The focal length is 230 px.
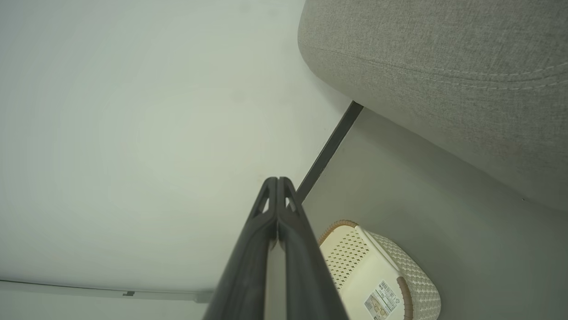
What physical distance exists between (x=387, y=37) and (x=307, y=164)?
561 mm

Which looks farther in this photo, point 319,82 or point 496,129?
point 319,82

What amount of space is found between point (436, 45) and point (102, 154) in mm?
708

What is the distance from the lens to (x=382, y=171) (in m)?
0.596

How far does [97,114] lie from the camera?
1.718ft

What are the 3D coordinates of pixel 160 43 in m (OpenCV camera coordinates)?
(-0.263, -0.248, 0.496)

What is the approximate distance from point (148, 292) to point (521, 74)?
1176mm

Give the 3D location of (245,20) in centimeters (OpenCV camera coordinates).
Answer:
(-8.6, -31.1, 52.4)

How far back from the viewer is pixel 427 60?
7.44 inches

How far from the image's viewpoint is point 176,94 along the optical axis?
0.558m

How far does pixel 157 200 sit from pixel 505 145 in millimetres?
780

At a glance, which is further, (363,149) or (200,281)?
(200,281)

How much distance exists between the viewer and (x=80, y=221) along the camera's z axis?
64.7cm

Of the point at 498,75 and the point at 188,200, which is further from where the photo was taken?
the point at 188,200

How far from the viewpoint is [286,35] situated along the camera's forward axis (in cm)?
56.3

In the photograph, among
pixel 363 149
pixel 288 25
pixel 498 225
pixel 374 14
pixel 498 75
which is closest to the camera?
pixel 498 75

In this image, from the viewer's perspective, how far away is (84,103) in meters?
0.504

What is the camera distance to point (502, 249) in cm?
33.9

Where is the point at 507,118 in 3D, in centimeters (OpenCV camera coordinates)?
(15.4, -2.9, 14.8)

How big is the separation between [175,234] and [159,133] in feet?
1.250

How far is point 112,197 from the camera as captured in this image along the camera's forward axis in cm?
64.0

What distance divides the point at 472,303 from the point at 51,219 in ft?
3.357

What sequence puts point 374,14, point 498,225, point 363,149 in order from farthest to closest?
point 363,149 → point 498,225 → point 374,14
